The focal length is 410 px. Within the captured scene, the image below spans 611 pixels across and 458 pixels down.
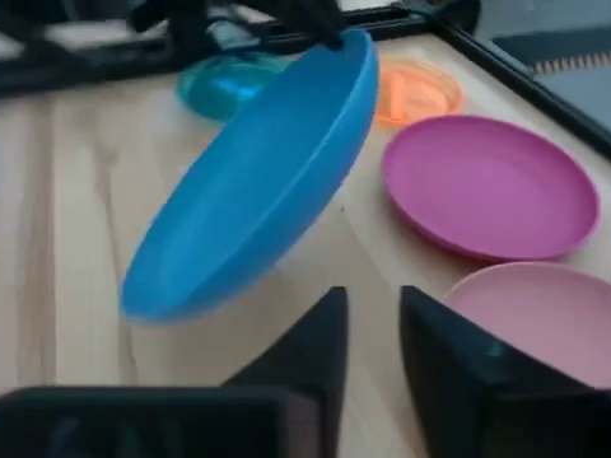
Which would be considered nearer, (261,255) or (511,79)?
(261,255)

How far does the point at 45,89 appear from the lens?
0.486 metres

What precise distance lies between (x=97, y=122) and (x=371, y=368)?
380 millimetres

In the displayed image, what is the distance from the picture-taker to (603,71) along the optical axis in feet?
7.919

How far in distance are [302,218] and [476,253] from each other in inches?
7.51

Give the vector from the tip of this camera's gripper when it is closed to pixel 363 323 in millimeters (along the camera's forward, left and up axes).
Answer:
(180, -23, -48)

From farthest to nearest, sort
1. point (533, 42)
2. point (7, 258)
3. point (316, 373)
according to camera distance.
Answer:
point (533, 42), point (7, 258), point (316, 373)

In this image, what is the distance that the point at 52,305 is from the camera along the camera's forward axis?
0.983 feet

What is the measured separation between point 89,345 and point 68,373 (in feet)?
0.066

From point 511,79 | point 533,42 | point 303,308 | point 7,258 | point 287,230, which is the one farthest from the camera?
point 533,42

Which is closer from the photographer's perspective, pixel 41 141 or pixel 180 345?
pixel 180 345

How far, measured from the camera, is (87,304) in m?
0.300

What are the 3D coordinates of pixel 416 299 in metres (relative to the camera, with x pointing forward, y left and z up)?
(0.094, -0.026, -0.016)

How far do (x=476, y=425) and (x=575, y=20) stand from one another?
370.2cm

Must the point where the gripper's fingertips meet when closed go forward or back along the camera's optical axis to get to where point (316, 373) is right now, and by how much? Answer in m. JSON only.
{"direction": "back", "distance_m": 0.047}

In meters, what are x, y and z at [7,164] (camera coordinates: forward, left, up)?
(0.405, 0.281, 0.061)

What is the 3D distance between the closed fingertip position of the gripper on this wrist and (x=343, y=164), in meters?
0.081

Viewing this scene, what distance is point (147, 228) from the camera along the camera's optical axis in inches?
13.75

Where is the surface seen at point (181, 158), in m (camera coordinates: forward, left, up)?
(0.412, 0.121, 0.069)

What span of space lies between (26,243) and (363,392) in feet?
0.936

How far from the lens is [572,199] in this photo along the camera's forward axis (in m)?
0.355

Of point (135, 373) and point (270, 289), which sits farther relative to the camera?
point (270, 289)

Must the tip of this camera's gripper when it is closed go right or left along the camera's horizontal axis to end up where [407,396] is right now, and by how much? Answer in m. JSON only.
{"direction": "right", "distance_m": 0.047}

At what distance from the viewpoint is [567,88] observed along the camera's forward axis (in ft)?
7.445

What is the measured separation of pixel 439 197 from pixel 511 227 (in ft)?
0.216

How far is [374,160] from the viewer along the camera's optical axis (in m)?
0.410

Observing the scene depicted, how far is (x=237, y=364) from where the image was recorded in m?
0.268
